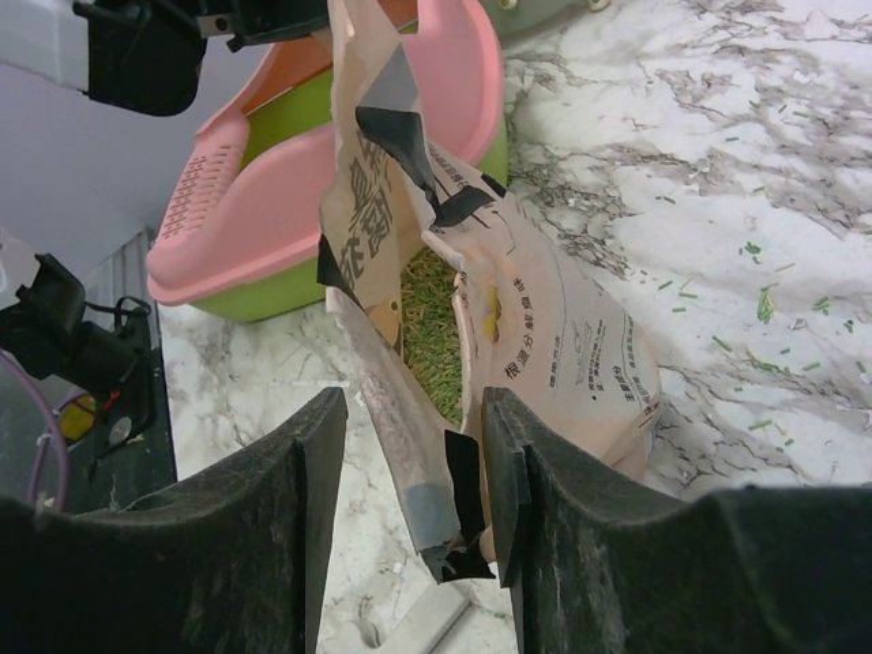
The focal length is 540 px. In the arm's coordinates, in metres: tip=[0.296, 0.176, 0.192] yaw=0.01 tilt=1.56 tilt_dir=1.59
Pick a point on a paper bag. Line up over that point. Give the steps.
Paper bag: pixel (547, 334)
Going straight down, the gripper lands at: (414, 395)
Error right in the image ~ 0.031 m
Error up in the image ~ 0.043 m
Image right, in the arm's axes = (cos(yaw), sin(yaw)) = (cos(0.01), sin(0.01)) = (1.000, 0.010)
Image up, in the arm's axes = (-sin(yaw), cos(yaw)) = (-0.010, 1.000)
Move = error right * image right + error up * image up = 0.031 * (1.000, 0.010) + 0.043 * (-0.010, 1.000) = (0.031, 0.043) m
New position = tip + move = (0.296, 0.176) + (0.031, 0.043) = (0.327, 0.219) m
Length of the move = sqrt(0.031**2 + 0.043**2) = 0.053 m
Lined up already (within 0.02 m)? 0.053 >= 0.02, so no
